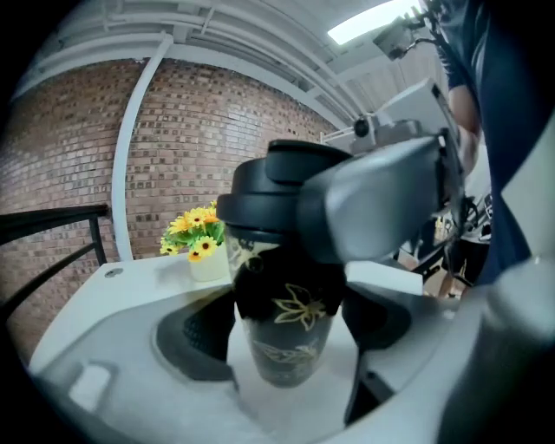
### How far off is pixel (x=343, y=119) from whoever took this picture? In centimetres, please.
about 208.1 centimetres

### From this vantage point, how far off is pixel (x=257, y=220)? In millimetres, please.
about 64 millimetres

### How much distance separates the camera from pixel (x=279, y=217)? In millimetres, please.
about 62 millimetres

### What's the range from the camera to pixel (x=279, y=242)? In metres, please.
about 0.065 metres

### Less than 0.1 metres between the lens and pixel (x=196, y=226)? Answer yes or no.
no

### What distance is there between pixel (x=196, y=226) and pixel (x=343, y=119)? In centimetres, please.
about 308.2 centimetres

